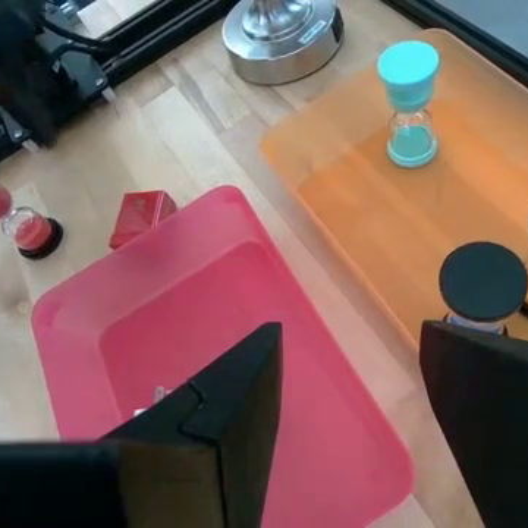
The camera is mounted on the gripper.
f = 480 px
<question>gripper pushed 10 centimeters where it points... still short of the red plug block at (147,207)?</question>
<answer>Yes</answer>
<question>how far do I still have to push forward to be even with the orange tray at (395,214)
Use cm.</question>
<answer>30 centimeters</answer>
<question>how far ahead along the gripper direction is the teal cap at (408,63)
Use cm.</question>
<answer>28 centimeters</answer>
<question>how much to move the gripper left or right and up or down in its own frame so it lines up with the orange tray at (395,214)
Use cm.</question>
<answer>6 centimeters right, 5 centimeters down</answer>
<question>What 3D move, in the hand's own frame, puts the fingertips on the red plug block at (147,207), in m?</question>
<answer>0.17 meters left, 0.05 meters down, 0.33 meters forward</answer>
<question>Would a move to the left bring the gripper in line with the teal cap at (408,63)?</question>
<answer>No</answer>
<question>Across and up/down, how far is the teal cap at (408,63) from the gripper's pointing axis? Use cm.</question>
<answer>6 centimeters right, 7 centimeters up</answer>
